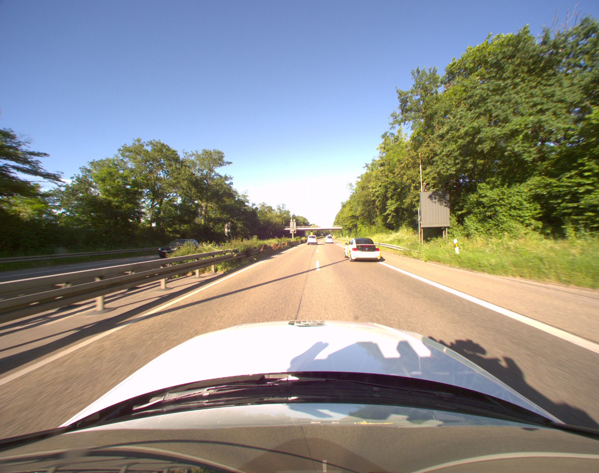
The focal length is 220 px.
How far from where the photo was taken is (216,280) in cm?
784

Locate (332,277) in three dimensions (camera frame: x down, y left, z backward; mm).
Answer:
(1555, -1097, -8389)

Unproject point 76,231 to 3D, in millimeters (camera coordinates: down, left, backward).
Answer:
(-406, 22112, -21837)

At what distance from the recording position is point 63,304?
3825 millimetres

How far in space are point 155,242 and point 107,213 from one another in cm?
771

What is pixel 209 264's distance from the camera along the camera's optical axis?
9.07 metres

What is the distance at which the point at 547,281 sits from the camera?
698 cm

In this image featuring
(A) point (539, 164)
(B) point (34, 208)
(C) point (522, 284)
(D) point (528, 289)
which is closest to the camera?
(D) point (528, 289)

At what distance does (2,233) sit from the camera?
15989mm

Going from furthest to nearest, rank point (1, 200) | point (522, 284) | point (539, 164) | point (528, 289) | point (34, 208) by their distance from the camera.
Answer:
point (34, 208), point (1, 200), point (539, 164), point (522, 284), point (528, 289)

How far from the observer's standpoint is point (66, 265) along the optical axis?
1564 cm

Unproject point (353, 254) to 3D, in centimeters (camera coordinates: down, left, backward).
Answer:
(109, -280, -1256)

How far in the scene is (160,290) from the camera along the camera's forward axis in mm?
6645

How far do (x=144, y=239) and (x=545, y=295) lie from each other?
35066 mm

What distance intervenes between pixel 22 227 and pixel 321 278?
923 inches

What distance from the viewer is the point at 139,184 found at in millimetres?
27790

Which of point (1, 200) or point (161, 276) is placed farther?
point (1, 200)

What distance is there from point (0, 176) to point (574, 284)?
3232 centimetres

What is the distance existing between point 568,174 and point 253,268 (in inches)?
552

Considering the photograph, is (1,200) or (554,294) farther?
(1,200)

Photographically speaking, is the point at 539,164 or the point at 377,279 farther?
the point at 539,164

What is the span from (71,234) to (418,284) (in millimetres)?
27779

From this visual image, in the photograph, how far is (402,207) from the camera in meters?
29.9
